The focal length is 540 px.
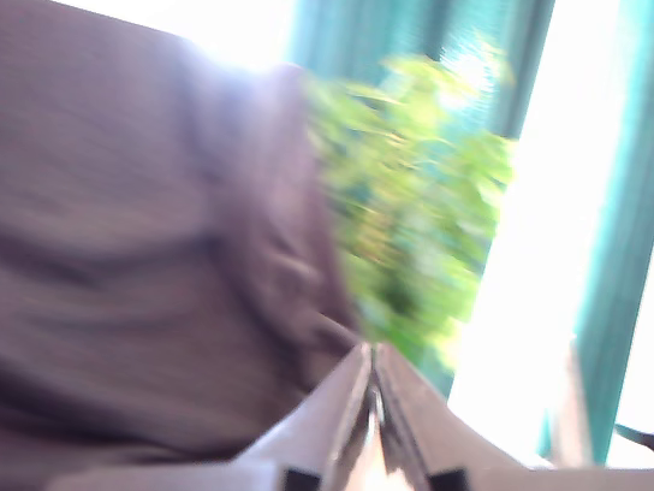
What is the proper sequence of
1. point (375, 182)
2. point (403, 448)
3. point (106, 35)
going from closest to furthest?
point (403, 448)
point (106, 35)
point (375, 182)

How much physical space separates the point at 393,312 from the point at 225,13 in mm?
909

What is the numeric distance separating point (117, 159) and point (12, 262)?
11.1 centimetres

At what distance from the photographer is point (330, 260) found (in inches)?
22.81

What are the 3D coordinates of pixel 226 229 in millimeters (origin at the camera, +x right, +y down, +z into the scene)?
(-94, -15, 514)

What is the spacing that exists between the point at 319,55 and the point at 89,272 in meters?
1.13

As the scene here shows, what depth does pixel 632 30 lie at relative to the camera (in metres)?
1.31

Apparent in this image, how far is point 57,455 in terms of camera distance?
1.543ft

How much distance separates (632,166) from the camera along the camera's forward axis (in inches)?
52.98

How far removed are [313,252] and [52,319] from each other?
24.1 cm

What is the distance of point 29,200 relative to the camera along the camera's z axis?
421 mm

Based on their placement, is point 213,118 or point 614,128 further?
point 614,128

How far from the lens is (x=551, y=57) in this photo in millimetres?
1352

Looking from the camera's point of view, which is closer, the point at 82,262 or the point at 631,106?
the point at 82,262

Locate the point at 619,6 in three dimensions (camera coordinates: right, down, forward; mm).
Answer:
(725, -592, 1312)

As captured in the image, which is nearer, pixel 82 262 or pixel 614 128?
pixel 82 262

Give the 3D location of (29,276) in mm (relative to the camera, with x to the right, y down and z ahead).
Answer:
(-228, 23, 431)

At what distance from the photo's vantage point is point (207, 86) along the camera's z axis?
1.602 ft

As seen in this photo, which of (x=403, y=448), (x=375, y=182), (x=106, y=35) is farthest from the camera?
(x=375, y=182)

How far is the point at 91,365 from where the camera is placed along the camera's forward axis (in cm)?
47.5

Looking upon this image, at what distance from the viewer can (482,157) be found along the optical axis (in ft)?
3.96

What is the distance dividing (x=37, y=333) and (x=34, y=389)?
4.6cm

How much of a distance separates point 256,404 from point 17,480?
208mm
